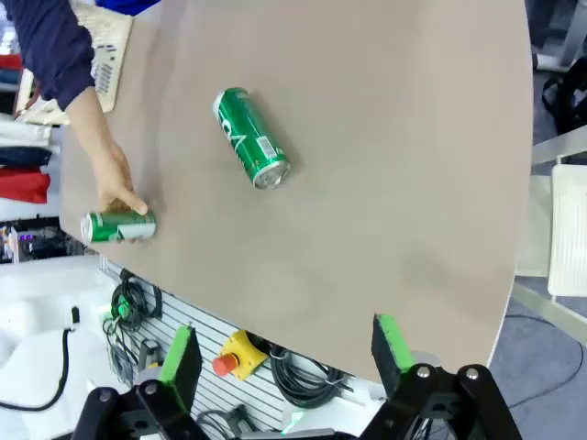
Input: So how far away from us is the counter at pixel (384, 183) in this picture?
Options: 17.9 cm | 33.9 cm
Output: 33.9 cm
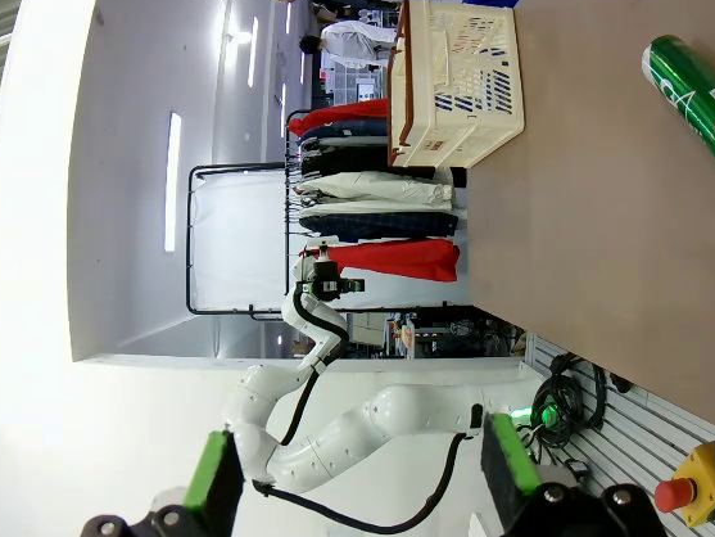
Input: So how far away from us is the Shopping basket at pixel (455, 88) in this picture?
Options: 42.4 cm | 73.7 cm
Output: 73.7 cm
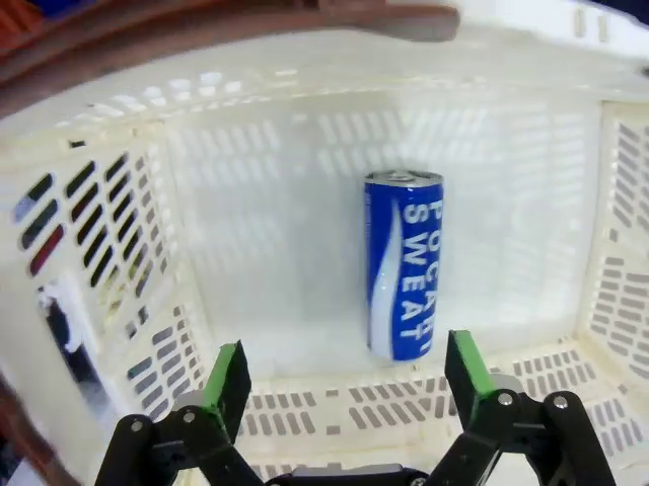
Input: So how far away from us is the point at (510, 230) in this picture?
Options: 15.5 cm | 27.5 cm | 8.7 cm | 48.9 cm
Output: 27.5 cm
